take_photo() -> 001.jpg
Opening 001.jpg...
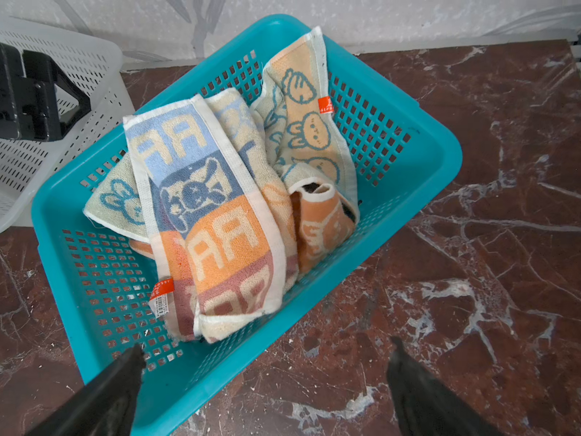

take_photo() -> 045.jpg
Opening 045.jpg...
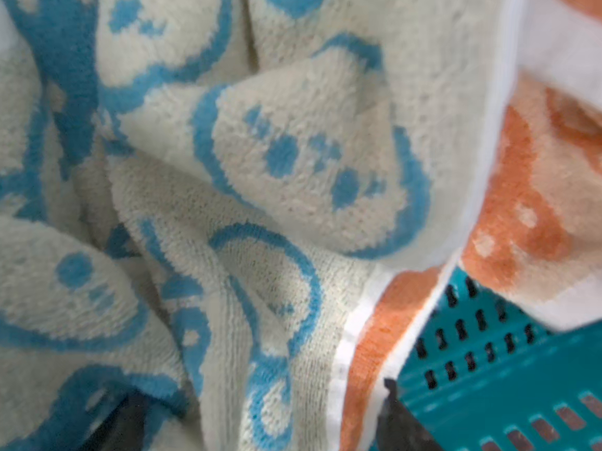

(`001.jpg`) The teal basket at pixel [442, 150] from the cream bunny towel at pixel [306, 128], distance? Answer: 0.171 m
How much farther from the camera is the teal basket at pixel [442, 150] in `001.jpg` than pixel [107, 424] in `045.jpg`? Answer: 0.147 m
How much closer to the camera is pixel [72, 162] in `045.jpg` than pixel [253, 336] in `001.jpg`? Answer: 0.092 m
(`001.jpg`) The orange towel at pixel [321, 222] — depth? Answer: 0.210 m
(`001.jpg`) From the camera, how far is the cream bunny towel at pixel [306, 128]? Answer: 0.342 m
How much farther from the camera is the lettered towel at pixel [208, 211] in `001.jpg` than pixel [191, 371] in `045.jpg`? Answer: 0.153 m
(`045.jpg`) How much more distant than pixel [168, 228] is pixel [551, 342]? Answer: 0.078 m
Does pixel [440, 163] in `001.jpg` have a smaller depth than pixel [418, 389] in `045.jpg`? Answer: no
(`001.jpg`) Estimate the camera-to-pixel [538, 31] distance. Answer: 0.421 m
